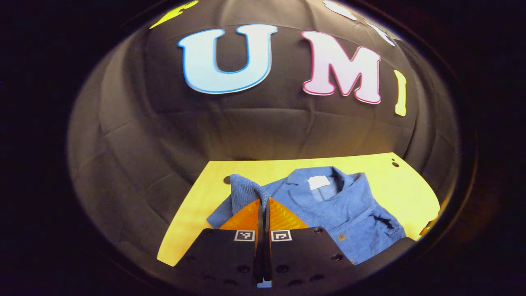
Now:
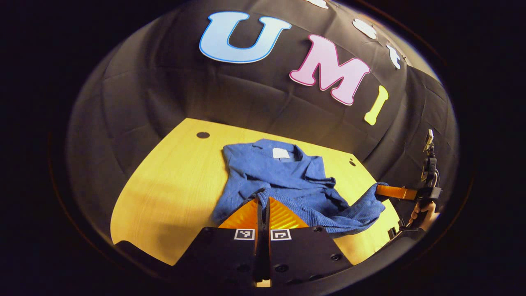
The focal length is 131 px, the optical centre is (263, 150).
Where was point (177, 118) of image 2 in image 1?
[200, 162]
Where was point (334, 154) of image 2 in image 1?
[375, 160]
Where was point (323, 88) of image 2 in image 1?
[345, 92]
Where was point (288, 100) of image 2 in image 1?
[312, 119]
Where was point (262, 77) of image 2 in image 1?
[273, 100]
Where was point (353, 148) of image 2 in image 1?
[391, 146]
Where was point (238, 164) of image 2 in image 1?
hidden
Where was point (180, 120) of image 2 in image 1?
[204, 165]
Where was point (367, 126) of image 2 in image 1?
[400, 118]
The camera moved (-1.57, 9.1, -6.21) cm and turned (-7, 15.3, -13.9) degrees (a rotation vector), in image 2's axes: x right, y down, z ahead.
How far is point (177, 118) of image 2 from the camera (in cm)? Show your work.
Same point in image 1: (200, 162)
Lens distortion: too large to triangulate
Depth ≈ 55.5 cm
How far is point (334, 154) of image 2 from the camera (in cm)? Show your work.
Same point in image 1: (375, 160)
Lens distortion: too large to triangulate
Depth ≈ 70.2 cm
